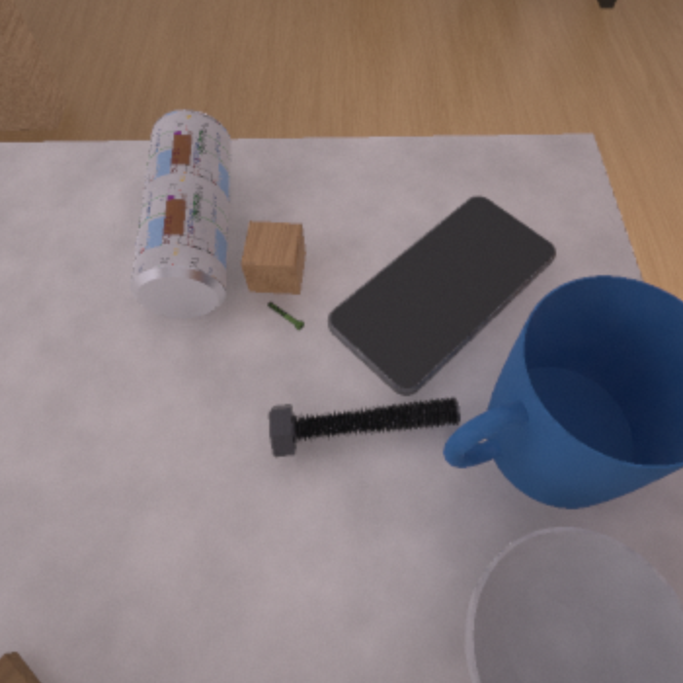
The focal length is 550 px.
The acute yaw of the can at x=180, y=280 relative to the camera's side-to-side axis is 86 deg.
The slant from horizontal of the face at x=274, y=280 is 90 deg.
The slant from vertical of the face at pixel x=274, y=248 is 90 deg.
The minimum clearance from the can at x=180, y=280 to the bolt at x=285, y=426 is 7.3 cm.
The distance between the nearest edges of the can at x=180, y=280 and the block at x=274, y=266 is 1.0 cm.
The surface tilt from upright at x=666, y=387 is 2 deg.
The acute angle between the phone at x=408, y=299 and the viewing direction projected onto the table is 49 deg.
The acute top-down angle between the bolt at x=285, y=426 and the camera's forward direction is 87 deg.
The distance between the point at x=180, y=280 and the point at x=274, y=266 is 5.4 cm.
